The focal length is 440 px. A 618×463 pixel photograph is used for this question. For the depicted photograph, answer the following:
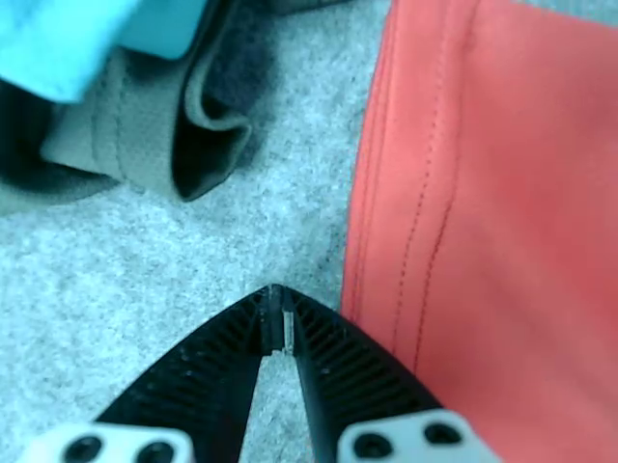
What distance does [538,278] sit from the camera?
112 mm

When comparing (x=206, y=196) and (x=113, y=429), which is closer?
(x=113, y=429)

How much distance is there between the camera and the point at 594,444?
0.388 feet

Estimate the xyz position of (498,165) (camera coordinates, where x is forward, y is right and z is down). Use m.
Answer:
(0.108, 0.049, -0.015)

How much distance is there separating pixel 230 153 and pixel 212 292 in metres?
0.04

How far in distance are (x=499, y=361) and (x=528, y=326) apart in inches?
0.47

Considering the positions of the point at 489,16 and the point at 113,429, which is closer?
the point at 113,429

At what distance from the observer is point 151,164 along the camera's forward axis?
8.8 cm

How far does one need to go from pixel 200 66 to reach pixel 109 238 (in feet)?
0.19

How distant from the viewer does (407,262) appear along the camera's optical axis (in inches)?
4.43

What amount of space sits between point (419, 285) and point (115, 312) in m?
0.08

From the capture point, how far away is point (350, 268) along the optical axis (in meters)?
0.12

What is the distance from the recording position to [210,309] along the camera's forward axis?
0.402ft

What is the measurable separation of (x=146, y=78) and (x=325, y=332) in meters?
0.07

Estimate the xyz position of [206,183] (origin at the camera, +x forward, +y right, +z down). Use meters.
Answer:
(0.105, -0.022, -0.010)

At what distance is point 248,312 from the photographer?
11.1 cm

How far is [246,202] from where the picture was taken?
11.5 centimetres

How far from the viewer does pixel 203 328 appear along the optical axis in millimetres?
103

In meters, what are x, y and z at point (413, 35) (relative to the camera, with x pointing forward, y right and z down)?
(0.103, 0.027, -0.044)

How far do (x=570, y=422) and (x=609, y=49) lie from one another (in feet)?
0.31

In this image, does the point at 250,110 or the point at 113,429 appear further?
the point at 250,110
